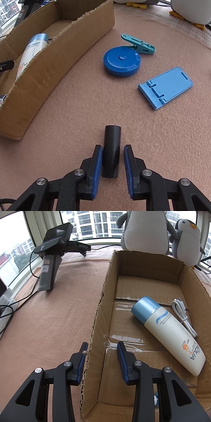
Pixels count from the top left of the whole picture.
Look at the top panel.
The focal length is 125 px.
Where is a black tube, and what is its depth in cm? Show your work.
Pixel: (111, 151)
Opposite edges: (109, 178), (112, 125)
Apparent size = sqrt((112 - 109)^2 + (178 - 125)^2) = 53 px
Real size: about 5.2 cm
Distance = focal length * real size / apparent size = 125 * 5.2 / 53 = 12.3 cm
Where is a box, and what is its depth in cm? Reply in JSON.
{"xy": [55, 60], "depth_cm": 12.5}
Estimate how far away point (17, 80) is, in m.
0.089
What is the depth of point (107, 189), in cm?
11.7
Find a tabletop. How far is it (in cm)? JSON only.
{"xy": [183, 137], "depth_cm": 12.9}
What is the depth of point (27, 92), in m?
0.111
